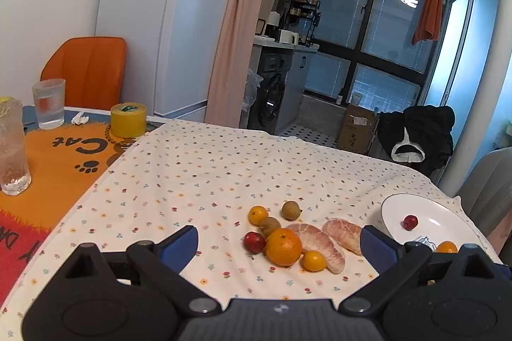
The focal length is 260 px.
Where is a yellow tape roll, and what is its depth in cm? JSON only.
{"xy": [127, 119], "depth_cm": 44.8}
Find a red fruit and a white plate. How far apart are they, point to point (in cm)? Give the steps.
Red fruit: at (254, 242), depth ≈ 28.6 cm
White plate: at (435, 223), depth ≈ 40.9 cm
Gap across the image ≈ 30.9 cm
Depth gap = 40.9 − 28.6 = 12.3 cm
Distance = √(gap across the image² + depth gap²) = √(30.9² + 12.3²) = 33.3 cm
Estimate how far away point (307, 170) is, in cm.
50.6
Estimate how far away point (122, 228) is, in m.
0.27
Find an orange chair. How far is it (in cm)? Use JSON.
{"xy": [86, 70], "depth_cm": 83.6}
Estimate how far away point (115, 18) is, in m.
0.85
